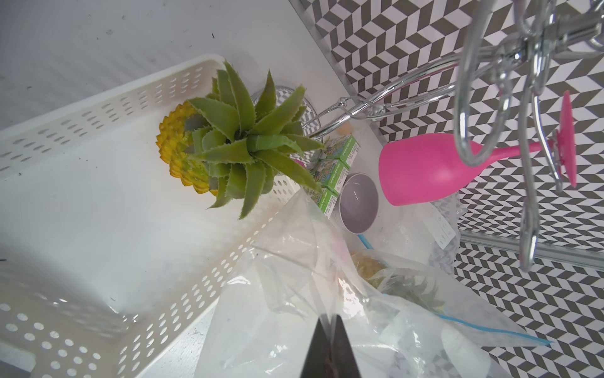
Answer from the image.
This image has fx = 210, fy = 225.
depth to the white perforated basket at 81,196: 9.3 inches
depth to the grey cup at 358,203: 18.1 inches
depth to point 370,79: 17.4 inches
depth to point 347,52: 16.5 inches
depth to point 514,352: 22.4 inches
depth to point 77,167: 9.1 inches
